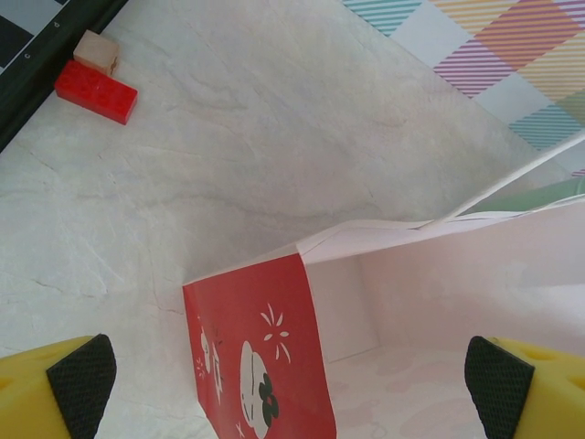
[request] quick check: the wooden block @ (96, 50) or the point at (66, 422) closer to cam? Answer in a sentence.
[reply] Comparing the wooden block @ (96, 50) with the point at (66, 422), the nearer to the camera is the point at (66, 422).
[request] Estimate the camera's range to the point at (37, 34). Measure in centimeters. Answer in a sentence.
[reply] From where the picture was taken, the point at (37, 34) is about 30.1cm away.
[request] Need the closer of the point at (580, 179) and the red brick @ (96, 89) to the camera. Answer in a sentence.
[reply] When the point at (580, 179) and the red brick @ (96, 89) are compared by distance to the camera, the closer is the red brick @ (96, 89).
[request] Compute the depth of the point at (73, 101) in camera coordinates. Measure in centimeters. Answer in a sentence.
[reply] Relative to the camera, the point at (73, 101) sits at a depth of 33.7cm.
[request] Say the depth of the point at (250, 103). Measure in centimeters. Answer in a sentence.
[reply] The image puts the point at (250, 103) at a depth of 41.9cm.
[request] What's the depth of the point at (421, 128) in this frame in centimeters? Answer in a sentence.
[reply] In camera coordinates, the point at (421, 128) has a depth of 52.6cm.
[request] Kindly provide the distance between the wooden block @ (96, 50) and the red brick @ (96, 89). Measure in centimeters. Answer in a sentence.
[reply] The red brick @ (96, 89) lies at a distance from the wooden block @ (96, 50) of about 3.5cm.
[request] I'd like the distance from the camera to the point at (521, 56). Measure in centimeters. Answer in a sentence.
[reply] The range from the camera to the point at (521, 56) is 49.8cm.
